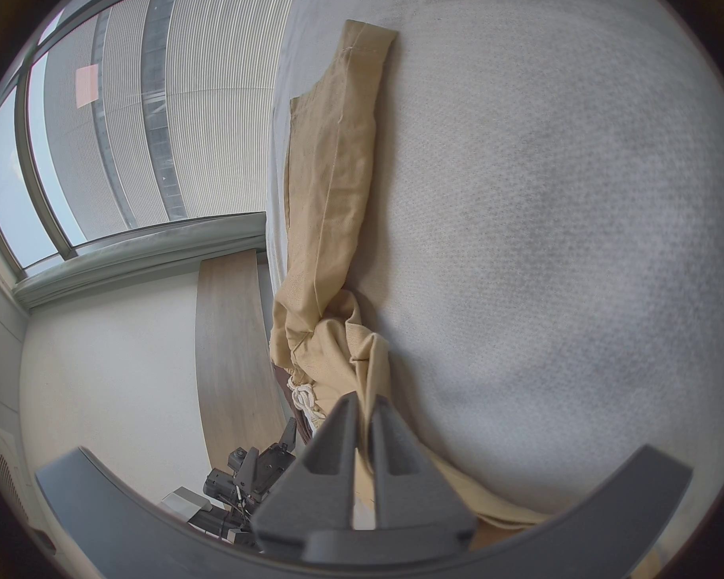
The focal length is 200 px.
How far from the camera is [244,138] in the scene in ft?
2.573

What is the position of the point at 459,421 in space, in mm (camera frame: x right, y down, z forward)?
(40, 55, 71)

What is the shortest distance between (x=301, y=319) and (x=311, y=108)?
187 mm

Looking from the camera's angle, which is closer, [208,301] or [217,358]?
[217,358]

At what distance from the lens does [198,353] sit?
33.33 inches

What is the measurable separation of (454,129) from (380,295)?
8.3cm

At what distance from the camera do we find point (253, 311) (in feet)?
3.427

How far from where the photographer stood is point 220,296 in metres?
1.046

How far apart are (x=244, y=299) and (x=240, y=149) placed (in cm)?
80.6

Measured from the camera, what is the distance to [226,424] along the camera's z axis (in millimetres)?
705

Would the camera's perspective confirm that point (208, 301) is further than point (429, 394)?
Yes

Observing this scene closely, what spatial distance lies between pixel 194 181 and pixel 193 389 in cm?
108.4

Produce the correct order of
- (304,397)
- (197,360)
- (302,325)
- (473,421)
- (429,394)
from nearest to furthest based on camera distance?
(473,421) → (429,394) → (302,325) → (304,397) → (197,360)

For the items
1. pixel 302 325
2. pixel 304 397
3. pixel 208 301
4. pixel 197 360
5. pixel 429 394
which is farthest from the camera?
pixel 208 301

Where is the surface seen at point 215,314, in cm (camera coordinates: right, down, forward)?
(-80.6, 13.7, 98.1)

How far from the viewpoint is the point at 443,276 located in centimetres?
6.9

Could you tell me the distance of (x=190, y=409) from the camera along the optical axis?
71.3 cm

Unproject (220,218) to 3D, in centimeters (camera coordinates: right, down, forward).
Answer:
(-86.8, -43.3, 106.2)

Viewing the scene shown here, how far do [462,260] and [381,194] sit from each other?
5.2 centimetres

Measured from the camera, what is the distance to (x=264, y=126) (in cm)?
77.7

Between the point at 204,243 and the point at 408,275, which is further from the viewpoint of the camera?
the point at 204,243

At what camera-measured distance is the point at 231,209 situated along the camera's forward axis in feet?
3.508

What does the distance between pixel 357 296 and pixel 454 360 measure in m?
0.073
